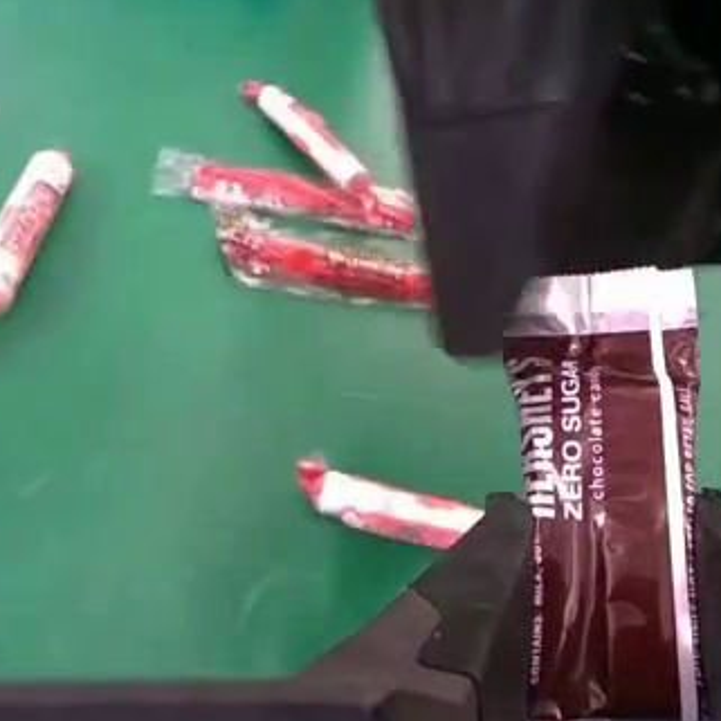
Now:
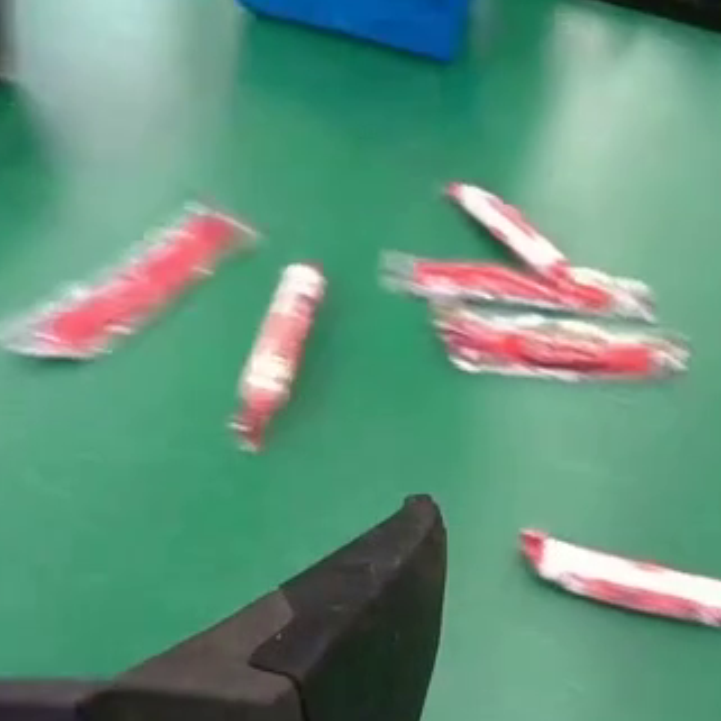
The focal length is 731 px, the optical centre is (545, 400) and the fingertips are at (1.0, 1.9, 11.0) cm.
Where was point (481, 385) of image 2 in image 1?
[261, 303]
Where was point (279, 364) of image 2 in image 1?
[9, 262]
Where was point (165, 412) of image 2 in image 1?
out of view
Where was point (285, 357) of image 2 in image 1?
[17, 254]
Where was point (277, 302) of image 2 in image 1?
[18, 192]
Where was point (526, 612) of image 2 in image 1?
[295, 546]
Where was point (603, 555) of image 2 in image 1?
[386, 490]
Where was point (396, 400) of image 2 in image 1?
[159, 314]
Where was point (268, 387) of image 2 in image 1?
out of view
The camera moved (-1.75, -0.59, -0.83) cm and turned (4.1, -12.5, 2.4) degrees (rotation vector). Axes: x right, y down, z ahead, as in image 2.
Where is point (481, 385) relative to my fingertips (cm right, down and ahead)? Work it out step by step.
Same point in image 1: (261, 303)
Lens distortion: small
Corrected for the turn = (261, 303) rotated by (-4.1, 12.5, -2.4) degrees = (431, 368)
Disparity in x = 431 − 481 = -50 px
Pixels from centre = 431 − 545 = -114 px
Depth = (focal length × move right − pixels from centre × move ahead) ÷ disparity = (731 × (-1.75) − (-114) × (-0.83)) ÷ (-50) = (-1279.25 − 94.62) ÷ (-50) = -1373.87 ÷ (-50) = 27.5 cm
Right of the camera = (x − centre x) × depth ÷ focal length = (481 − 545) × 27.5 ÷ 731 = -2.4 cm
Down from the camera = (y − centre y) × depth ÷ focal length = (385 − 400) × 27.5 ÷ 731 = -0.6 cm
Offset = (right, down, depth) − fingertips = (-2.4, -0.6, 27.5) − (1.0, 1.9, 11.0) = (-3.4, -2.5, 16.5) cm
Would the fingertips close on that exact spot? no
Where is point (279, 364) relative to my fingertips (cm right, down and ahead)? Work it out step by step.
Same point in image 1: (9, 262)
Lens distortion: too large to triangulate
Estimated depth ≈ 24.6 cm
Right of the camera = (x − centre x) × depth ÷ focal length = (279 − 545) × 24.6 ÷ 731 = -9.0 cm
Down from the camera = (y − centre y) × depth ÷ focal length = (364 − 400) × 24.6 ÷ 731 = -1.2 cm
Offset = (right, down, depth) − fingertips = (-9.0, -1.2, 24.6) − (1.0, 1.9, 11.0) = (-10.0, -3.1, 13.6) cm
Would the fingertips close on that exact spot? no
